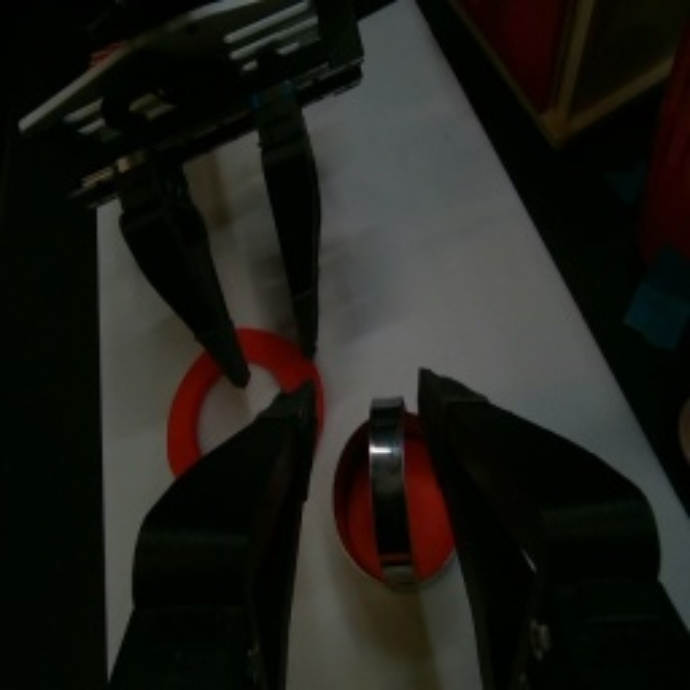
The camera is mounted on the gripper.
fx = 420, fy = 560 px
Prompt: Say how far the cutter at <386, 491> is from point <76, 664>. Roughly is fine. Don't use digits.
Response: sixteen centimetres

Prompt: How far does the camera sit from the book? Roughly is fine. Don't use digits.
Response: not in the image

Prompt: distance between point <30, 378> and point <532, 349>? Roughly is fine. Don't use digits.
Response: twenty-eight centimetres

